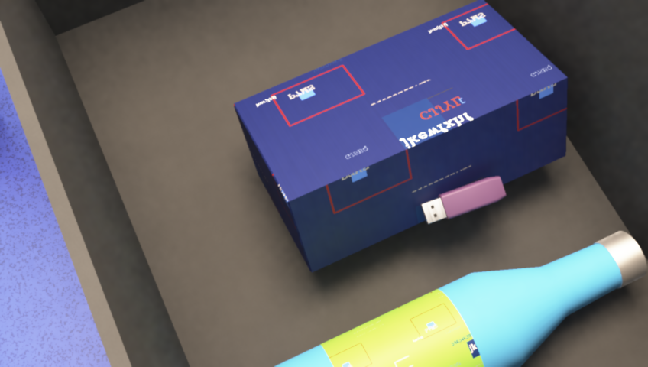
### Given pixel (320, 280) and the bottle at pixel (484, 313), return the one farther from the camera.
pixel (320, 280)

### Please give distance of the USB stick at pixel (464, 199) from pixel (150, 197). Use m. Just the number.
0.207

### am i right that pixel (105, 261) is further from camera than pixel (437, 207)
no

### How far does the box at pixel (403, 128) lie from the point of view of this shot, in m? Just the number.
0.477

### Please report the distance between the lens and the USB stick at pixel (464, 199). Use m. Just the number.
0.496

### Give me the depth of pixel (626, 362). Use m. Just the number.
0.513

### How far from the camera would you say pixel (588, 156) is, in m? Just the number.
0.553

